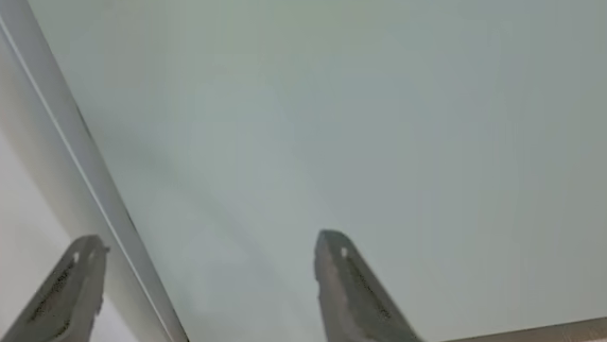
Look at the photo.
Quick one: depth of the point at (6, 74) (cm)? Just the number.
21.5
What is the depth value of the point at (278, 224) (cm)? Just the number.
30.8
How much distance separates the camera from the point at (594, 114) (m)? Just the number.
0.290
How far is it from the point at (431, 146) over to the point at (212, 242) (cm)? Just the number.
13.4
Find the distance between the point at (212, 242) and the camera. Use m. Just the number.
0.310
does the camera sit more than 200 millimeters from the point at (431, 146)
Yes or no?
yes
